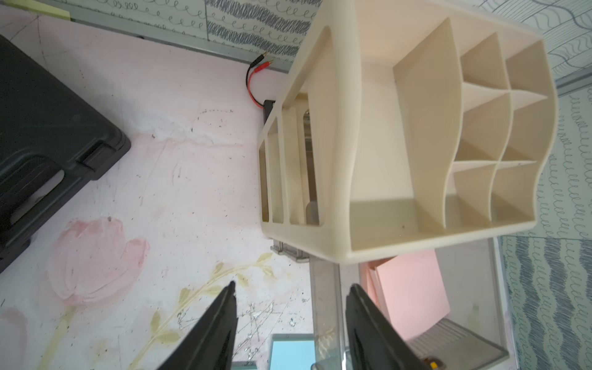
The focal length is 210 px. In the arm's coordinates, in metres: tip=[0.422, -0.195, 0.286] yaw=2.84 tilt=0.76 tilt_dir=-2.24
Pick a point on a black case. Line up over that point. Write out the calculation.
Black case: pixel (56, 135)
Going straight down, the gripper lands at: (239, 250)
Offset right in the picture ≈ -0.219 m
Offset up in the picture ≈ 0.129 m
Picture right, in the arm's axes = (cos(yaw), sin(yaw)) = (cos(2.84), sin(2.84)) = (-0.955, 0.297)
Picture up, in the arm's axes = (-sin(yaw), cos(yaw)) = (-0.297, -0.955)
Move = offset right * picture right + offset up * picture up = -0.219 * (-0.955, 0.297) + 0.129 * (-0.297, -0.955) = (0.171, -0.188) m
New position = tip + move = (0.422, -0.195) + (0.171, -0.188) = (0.593, -0.383) m
Length of the move = sqrt(0.171^2 + (-0.188)^2) = 0.254 m
Already lined up (within 0.02 m)? 0.254 >= 0.02, so no
